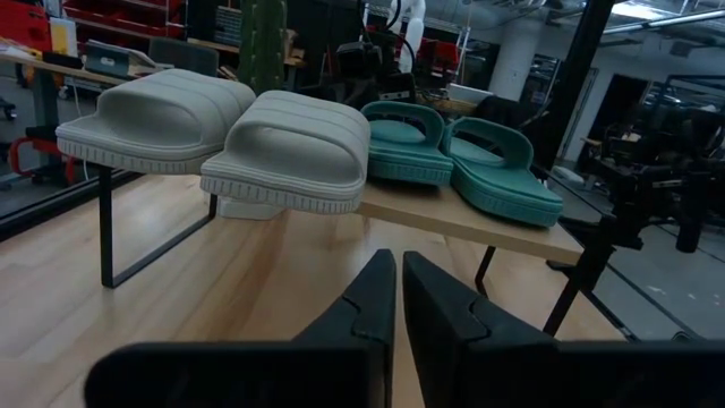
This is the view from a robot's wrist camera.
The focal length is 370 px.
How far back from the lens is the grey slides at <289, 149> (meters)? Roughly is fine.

~0.26 m

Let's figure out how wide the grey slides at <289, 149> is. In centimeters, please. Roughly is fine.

~10 cm

